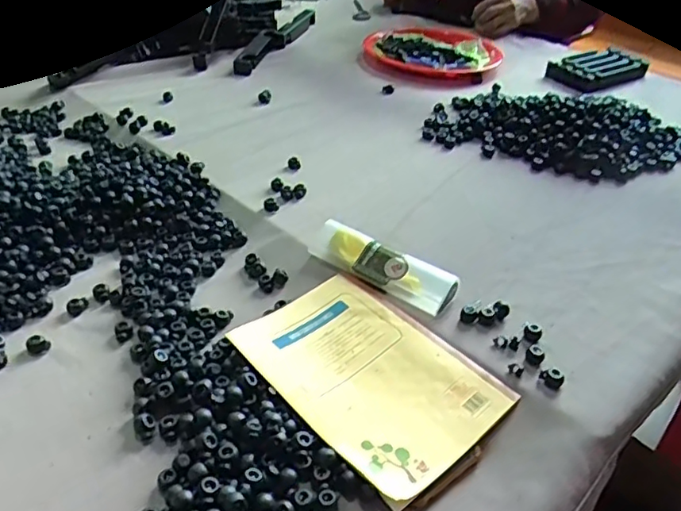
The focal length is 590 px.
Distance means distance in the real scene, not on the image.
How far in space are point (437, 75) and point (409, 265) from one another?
0.62 metres

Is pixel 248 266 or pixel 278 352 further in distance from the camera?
pixel 248 266

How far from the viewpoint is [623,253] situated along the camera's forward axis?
0.64 m

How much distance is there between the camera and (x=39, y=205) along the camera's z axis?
0.64 meters

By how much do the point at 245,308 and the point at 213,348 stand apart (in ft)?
0.21

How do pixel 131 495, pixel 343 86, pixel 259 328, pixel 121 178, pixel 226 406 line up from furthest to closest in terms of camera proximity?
pixel 343 86 → pixel 121 178 → pixel 259 328 → pixel 226 406 → pixel 131 495

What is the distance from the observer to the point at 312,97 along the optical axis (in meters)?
1.00

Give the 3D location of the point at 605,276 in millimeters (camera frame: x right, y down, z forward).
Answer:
(280, 22, 623)

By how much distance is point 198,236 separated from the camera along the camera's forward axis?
0.65 metres

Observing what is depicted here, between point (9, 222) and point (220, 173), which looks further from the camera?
point (220, 173)

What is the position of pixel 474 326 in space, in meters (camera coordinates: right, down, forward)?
(0.121, 0.065, 0.537)

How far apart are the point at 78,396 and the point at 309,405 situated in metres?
0.19

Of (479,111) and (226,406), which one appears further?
(479,111)

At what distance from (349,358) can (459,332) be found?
4.09 inches

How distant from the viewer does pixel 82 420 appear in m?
0.46

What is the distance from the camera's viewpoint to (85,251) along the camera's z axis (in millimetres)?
630

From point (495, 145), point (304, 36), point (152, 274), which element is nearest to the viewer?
point (152, 274)

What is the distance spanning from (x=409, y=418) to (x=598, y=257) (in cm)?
32.3

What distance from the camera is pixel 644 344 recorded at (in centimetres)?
51.6

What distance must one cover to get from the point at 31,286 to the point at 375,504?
38.7 centimetres

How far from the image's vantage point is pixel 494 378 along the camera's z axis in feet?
1.61

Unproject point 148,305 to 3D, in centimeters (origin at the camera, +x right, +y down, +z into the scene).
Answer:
(-18.2, 4.7, 56.1)

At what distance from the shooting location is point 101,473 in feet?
1.40
